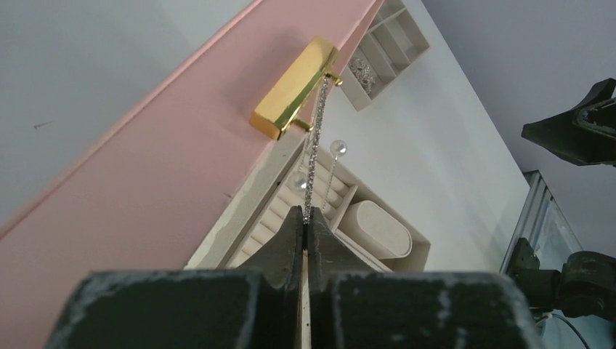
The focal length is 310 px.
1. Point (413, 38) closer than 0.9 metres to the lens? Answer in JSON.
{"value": true}
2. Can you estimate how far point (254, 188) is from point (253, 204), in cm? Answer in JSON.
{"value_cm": 1.2}
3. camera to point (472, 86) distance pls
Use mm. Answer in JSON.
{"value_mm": 710}
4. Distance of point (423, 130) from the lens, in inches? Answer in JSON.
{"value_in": 20.3}
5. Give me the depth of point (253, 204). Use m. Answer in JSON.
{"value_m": 0.240}
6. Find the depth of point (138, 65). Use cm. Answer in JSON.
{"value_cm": 29.1}
